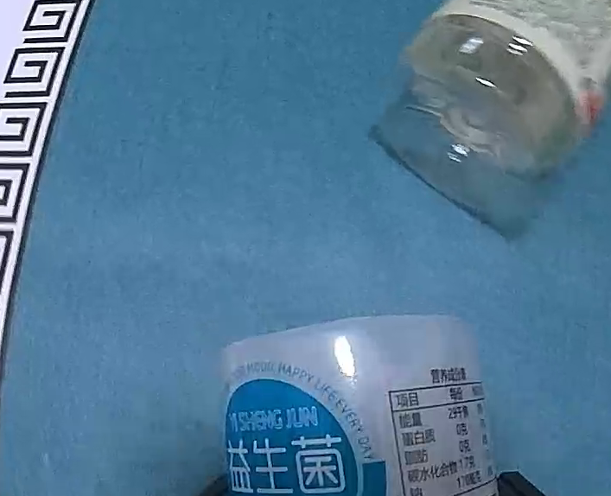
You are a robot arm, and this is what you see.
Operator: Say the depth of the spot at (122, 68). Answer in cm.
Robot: 22.6 centimeters
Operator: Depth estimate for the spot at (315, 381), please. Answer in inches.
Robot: 4.5 inches
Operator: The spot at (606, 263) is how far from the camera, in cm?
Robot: 21.0 centimeters
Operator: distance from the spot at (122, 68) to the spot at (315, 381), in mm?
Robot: 160 millimeters
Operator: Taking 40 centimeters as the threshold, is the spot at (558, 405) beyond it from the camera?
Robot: no
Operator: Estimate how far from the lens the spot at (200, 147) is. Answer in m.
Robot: 0.217 meters
